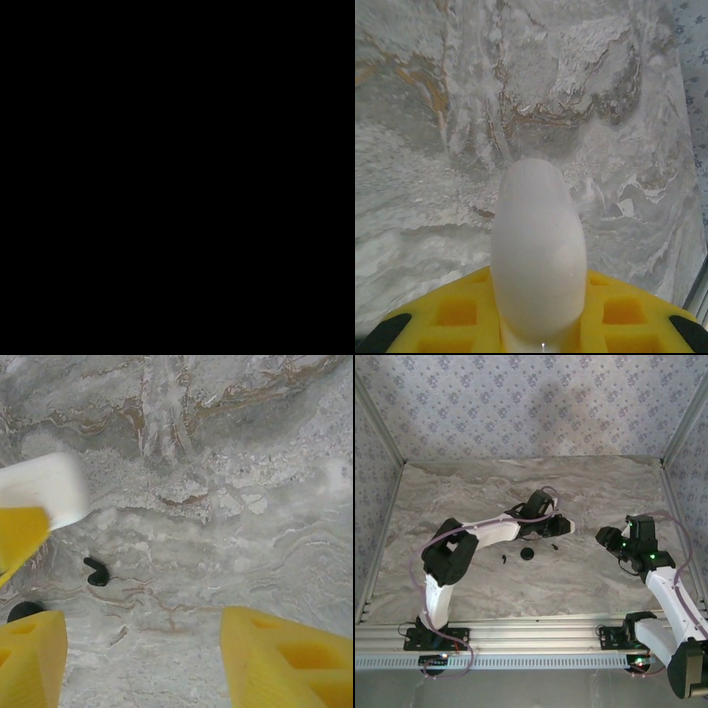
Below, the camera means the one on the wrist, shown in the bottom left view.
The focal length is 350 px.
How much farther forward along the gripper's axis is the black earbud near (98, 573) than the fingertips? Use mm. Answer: Close to 154 mm.
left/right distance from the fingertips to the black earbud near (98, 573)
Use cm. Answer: Around 3.5 cm left.
